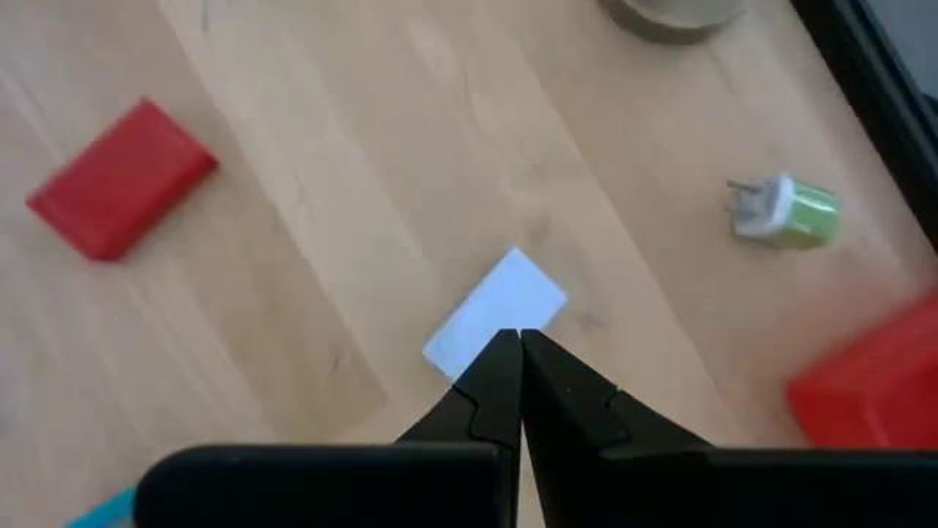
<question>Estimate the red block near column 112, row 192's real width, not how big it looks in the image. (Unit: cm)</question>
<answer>Somewhere near 3.8 cm.</answer>
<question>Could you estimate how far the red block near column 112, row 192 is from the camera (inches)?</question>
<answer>The depth is 7.4 in.</answer>
